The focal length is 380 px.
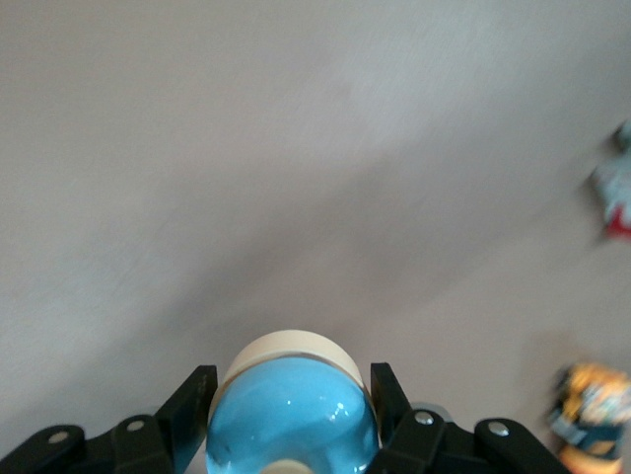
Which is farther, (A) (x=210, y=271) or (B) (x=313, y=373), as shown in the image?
(A) (x=210, y=271)

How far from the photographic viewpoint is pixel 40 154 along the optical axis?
230 mm

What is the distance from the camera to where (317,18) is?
217 mm

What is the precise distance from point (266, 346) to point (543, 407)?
0.238 m

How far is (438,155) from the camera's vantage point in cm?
23.4

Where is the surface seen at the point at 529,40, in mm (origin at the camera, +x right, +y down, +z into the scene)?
(124, -115, 221)

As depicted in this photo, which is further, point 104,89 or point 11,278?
point 11,278

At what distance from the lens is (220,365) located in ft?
0.854

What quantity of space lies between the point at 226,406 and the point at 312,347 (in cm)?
3.4

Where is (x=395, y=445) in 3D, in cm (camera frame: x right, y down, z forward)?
(1.9, 5.1, 9.4)

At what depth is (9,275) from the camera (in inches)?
9.67

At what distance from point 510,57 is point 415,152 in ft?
0.252

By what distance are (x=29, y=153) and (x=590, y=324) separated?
37.9 centimetres

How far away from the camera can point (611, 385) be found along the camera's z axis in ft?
0.802

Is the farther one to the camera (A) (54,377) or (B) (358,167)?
(A) (54,377)

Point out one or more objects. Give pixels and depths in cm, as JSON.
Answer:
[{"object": "blue bell", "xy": [294, 414], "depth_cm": 11.3}]

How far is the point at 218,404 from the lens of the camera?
0.124 metres

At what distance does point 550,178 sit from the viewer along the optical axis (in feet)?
0.777
